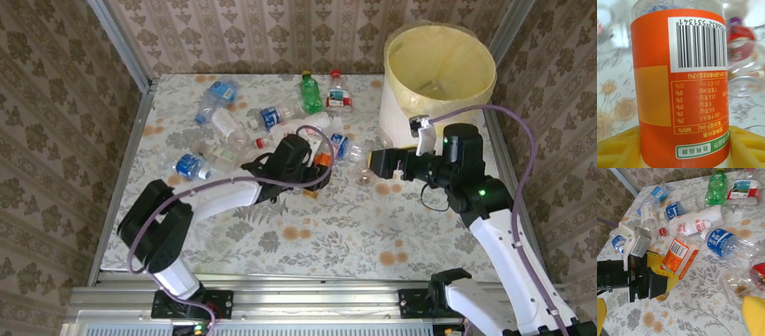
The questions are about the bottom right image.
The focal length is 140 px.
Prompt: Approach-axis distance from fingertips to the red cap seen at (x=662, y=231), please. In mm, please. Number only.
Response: 429

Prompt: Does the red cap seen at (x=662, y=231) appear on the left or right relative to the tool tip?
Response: left

